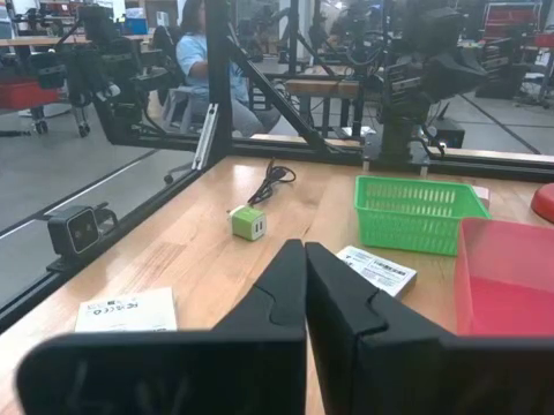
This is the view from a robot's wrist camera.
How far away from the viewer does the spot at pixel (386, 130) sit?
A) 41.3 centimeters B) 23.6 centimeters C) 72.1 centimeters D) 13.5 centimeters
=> C
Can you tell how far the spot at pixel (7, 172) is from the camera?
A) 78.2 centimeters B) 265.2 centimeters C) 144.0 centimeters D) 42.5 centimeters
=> B
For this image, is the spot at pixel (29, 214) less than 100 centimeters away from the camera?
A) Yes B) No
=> B
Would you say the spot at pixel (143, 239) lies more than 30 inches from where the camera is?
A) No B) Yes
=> A
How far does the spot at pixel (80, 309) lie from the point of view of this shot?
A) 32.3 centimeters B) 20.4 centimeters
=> A
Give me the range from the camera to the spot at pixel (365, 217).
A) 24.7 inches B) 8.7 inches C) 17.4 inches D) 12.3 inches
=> C
